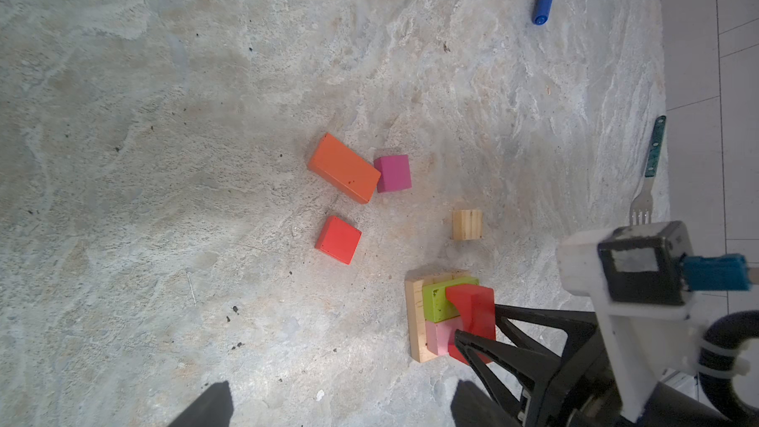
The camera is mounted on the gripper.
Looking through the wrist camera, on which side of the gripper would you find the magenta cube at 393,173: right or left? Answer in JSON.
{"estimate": "right"}
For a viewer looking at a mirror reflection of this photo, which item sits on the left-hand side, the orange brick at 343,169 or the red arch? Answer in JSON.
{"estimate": "the red arch"}
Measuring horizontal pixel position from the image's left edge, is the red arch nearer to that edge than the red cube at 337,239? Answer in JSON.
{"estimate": "no"}
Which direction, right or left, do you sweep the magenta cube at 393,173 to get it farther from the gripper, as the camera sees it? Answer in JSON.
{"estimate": "right"}
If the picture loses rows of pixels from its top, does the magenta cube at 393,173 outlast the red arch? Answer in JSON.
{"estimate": "no"}
